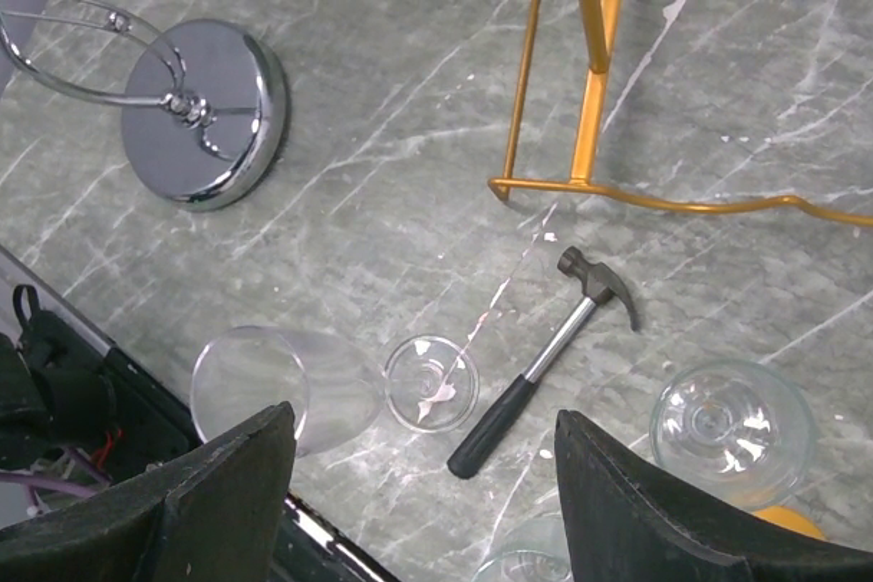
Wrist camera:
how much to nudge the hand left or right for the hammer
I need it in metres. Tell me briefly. 0.102 m right to line up with the hammer.
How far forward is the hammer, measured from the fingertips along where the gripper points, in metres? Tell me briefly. Looks like 0.198 m.
